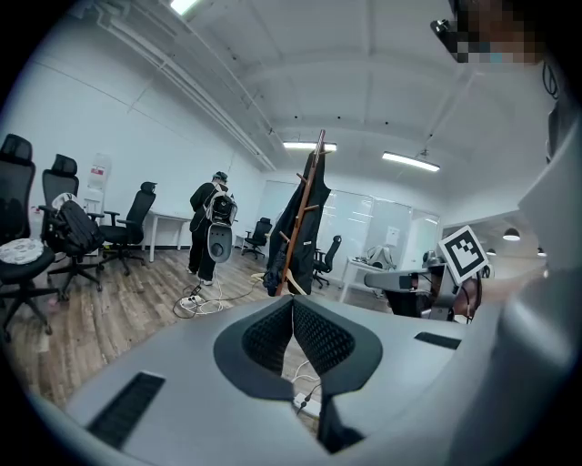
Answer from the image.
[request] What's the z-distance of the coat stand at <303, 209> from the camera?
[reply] Approximately 0.85 m.
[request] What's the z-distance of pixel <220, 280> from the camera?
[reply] Approximately 1.93 m.
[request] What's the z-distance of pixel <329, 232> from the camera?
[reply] Approximately 3.67 m.
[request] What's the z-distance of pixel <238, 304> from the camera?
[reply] Approximately 1.50 m.
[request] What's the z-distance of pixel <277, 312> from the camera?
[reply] Approximately 0.09 m.
